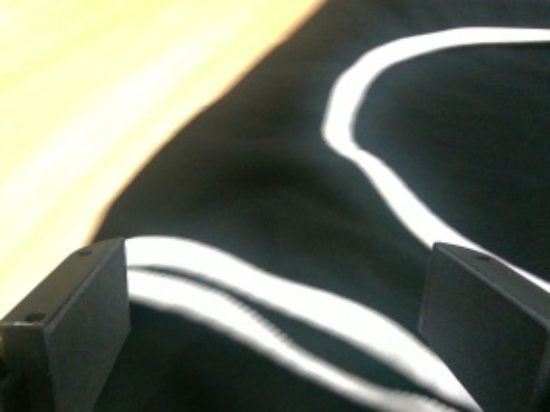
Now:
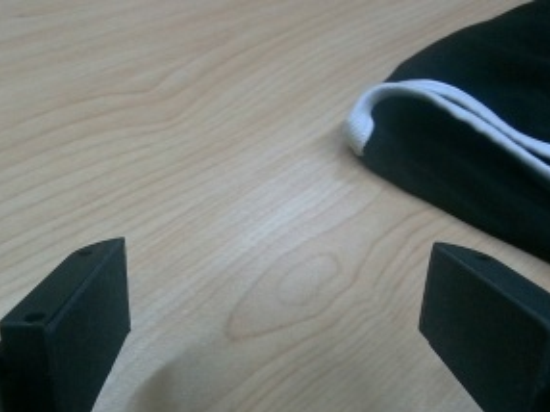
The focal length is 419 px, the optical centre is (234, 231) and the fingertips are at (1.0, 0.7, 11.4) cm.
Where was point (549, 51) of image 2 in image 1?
[298, 122]
